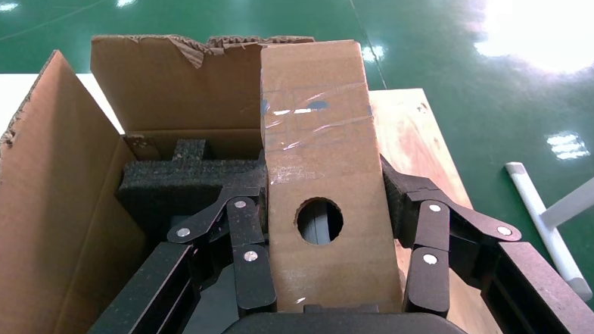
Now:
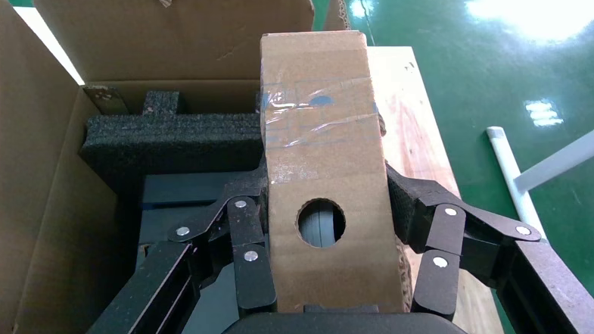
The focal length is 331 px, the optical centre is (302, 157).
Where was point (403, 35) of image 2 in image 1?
[414, 77]
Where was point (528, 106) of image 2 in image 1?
[547, 140]
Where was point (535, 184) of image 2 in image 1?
[563, 219]
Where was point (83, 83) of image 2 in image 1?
[123, 133]
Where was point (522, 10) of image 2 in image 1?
[529, 49]
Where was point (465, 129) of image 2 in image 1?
[483, 166]
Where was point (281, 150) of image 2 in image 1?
moved
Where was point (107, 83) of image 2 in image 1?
[144, 132]
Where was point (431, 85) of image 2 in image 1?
[445, 123]
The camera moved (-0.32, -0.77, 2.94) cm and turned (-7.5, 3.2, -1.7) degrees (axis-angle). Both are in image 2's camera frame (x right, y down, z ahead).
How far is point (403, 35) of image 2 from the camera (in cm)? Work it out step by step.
Match in image 1: (414, 77)
Lens distortion: small
Corrected for the turn = (414, 77) rotated by (7.5, -3.2, 1.7) degrees = (401, 34)
Disparity in x = 401 - 403 = -2 px, too small to triangulate
Depth ≈ 161.0 cm
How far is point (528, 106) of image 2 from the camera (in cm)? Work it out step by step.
Match in image 1: (547, 140)
Lens distortion: small
Corrected for the turn = (547, 140) rotated by (7.5, -3.2, 1.7) degrees = (524, 104)
Disparity in x = 524 - 528 = -4 px, too small to triangulate
Depth ≈ 154.4 cm
